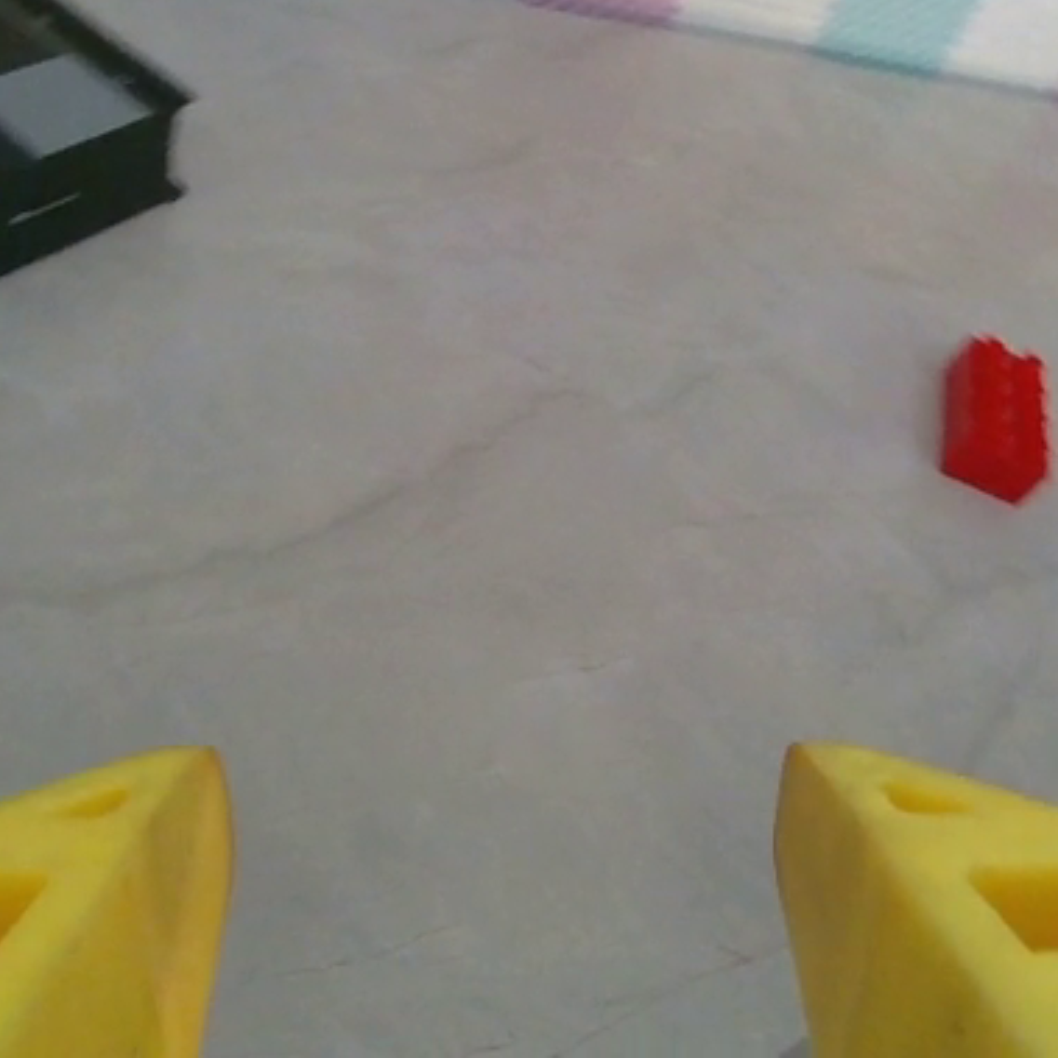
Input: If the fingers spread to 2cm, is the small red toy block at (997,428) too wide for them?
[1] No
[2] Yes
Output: [2]
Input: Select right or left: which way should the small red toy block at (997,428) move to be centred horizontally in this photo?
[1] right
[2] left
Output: [2]
